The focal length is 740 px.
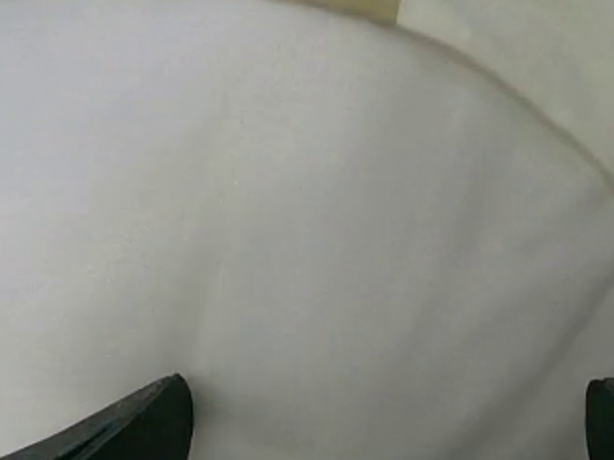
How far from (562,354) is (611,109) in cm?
6.2

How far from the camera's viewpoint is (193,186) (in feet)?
0.524

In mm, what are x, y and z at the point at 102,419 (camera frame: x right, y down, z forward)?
(-33, 31, 120)

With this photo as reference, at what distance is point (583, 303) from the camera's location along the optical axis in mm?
169

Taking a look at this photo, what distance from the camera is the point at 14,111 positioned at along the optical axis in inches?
6.71

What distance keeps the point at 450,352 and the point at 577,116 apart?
0.212ft

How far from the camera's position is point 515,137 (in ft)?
0.547

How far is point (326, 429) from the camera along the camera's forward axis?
153 mm

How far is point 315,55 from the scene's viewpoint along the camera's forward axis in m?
0.164

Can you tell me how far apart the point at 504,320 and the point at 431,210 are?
0.030 meters

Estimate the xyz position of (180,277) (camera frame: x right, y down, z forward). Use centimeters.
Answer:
(-2.6, 1.0, 15.7)

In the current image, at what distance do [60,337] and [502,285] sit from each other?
94 millimetres

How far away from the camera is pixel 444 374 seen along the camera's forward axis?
0.157 m

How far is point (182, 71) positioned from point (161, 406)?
0.072 metres

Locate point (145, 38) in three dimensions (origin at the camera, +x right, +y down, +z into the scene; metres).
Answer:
(-0.034, -0.041, 0.170)

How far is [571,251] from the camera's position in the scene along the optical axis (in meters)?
0.168

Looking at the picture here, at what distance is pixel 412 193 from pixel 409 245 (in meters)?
0.011

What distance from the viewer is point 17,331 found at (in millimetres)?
157
